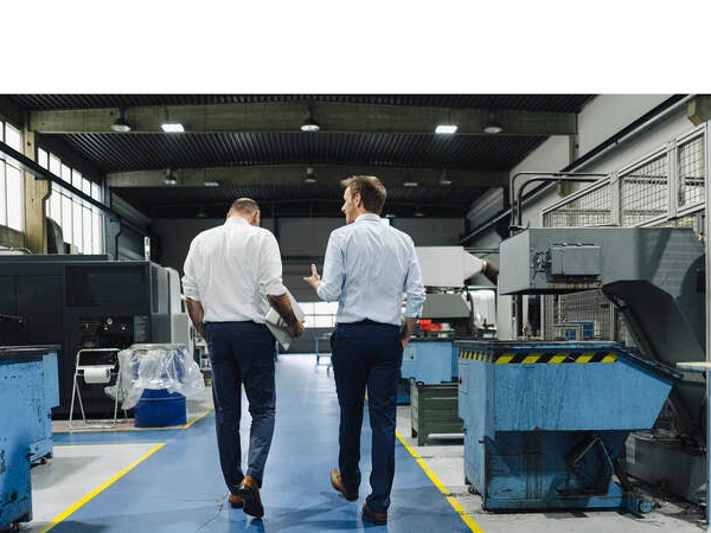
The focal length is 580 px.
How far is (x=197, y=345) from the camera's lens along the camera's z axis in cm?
1218

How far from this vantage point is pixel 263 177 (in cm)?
1596

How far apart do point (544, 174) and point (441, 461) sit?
7.96 feet

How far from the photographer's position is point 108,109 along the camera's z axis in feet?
37.1

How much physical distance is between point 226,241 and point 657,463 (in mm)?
2974

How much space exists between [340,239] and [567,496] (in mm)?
1854

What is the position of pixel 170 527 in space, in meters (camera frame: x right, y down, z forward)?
(-0.94, 1.33, 2.96)

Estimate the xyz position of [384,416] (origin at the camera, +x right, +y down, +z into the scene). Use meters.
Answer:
(0.14, 0.74, 2.86)

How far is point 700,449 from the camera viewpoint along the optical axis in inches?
129

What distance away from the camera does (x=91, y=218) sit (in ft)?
51.1

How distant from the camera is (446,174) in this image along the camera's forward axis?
15948mm

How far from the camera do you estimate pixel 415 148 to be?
1426cm

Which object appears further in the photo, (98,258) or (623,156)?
(623,156)

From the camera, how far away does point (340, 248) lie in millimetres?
2936

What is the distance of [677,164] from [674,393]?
1.41 metres

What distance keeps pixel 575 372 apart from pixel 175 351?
13.6 feet

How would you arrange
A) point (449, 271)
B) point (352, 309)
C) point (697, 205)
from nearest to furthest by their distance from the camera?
1. point (352, 309)
2. point (697, 205)
3. point (449, 271)

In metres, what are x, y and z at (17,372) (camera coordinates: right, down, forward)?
(-1.70, 0.53, 2.92)

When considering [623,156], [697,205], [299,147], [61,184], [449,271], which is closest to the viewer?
[697,205]

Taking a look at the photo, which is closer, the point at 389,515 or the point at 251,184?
the point at 389,515

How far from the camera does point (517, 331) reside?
21.8 feet

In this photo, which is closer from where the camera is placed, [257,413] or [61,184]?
[257,413]

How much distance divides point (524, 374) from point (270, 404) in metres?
1.35
